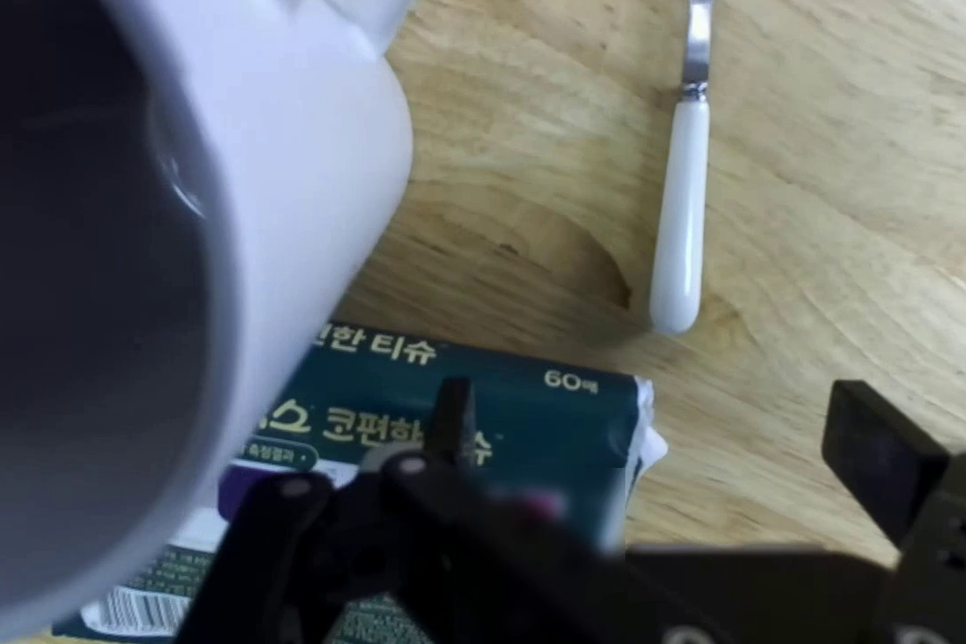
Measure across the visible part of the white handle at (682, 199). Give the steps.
Physical size ≈ 6.1 cm
Endpoints: (672, 333), (691, 101)
Size in pixels = √((691 - 672)² + (333 - 101)²) = 233 px
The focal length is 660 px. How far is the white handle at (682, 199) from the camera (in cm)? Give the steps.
Distance from the camera = focal length · physical size / size in pixels = 660 · 6.1 / 233 = 17.3 cm
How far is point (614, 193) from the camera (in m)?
0.175
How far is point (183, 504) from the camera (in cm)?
6.3
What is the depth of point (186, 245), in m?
0.161
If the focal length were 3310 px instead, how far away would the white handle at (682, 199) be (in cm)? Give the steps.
Distance from the camera = focal length · physical size / size in pixels = 3310 · 6.1 / 233 = 86.7 cm
